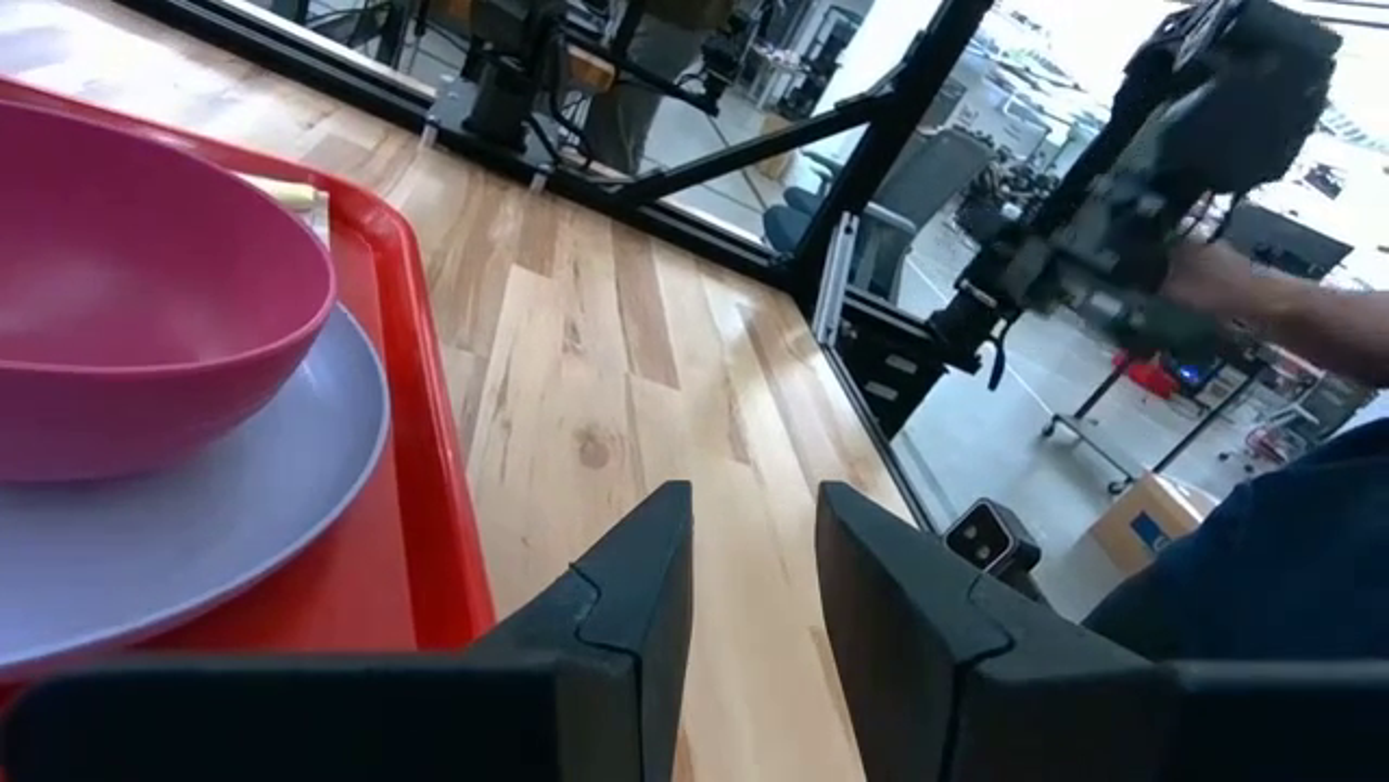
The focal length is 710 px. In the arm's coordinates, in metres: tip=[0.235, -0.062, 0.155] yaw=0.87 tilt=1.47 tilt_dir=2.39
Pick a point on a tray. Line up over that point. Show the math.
Tray: at (383, 587)
Spot straight below the gripper: below the image
Offset right in the image ≈ -0.065 m
Offset up in the image ≈ 0.113 m
Image right, in the arm's axes = (cos(yaw), sin(yaw)) = (cos(0.87), sin(0.87)) = (0.645, 0.764)
Image up, in the arm's axes = (-sin(yaw), cos(yaw)) = (-0.764, 0.645)
Move = offset right × image right + offset up × image up = -0.065 × (0.645, 0.764) + 0.113 × (-0.764, 0.645) = (-0.128, 0.023) m
Goal = tip + move = (0.235, -0.062) + (-0.128, 0.023) = (0.107, -0.039) m
Length of the move = √((-0.128)² + 0.023²) = 0.130 m
Already lined up (within 0.02 m)? 0.130 ≥ 0.02, so no
